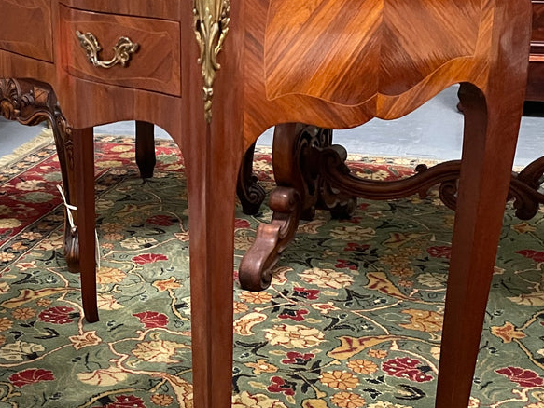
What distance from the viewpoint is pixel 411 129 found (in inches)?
155

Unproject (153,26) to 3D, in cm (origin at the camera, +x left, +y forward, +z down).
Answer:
(13, 105, -19)

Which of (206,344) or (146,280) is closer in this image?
(206,344)

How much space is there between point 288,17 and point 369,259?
65.2 inches

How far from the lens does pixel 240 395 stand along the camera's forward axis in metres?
1.97

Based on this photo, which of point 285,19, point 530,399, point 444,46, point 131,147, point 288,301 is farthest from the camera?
point 131,147

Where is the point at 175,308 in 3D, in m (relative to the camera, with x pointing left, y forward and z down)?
(0.23, 2.32, 0.25)

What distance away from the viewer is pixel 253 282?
237 centimetres

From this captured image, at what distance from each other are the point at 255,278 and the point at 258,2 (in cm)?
141

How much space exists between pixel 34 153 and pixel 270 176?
0.93 meters

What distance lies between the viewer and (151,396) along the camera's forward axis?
1.94 meters

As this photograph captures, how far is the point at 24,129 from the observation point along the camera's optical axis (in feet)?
12.7

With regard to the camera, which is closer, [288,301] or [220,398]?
[220,398]

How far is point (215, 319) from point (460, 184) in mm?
479

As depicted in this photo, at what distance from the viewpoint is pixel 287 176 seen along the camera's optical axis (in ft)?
8.10

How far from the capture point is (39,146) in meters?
3.61

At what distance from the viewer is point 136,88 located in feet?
3.59

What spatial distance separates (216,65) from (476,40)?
17.2 inches

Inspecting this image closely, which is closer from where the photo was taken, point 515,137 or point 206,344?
point 206,344

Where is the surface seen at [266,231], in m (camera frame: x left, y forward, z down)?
(0.02, 2.41, 0.07)

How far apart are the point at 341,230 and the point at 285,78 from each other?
1.81 m

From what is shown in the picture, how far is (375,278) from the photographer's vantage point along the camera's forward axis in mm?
2527

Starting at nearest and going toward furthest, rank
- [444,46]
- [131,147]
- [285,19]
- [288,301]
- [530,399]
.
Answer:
[285,19] → [444,46] → [530,399] → [288,301] → [131,147]
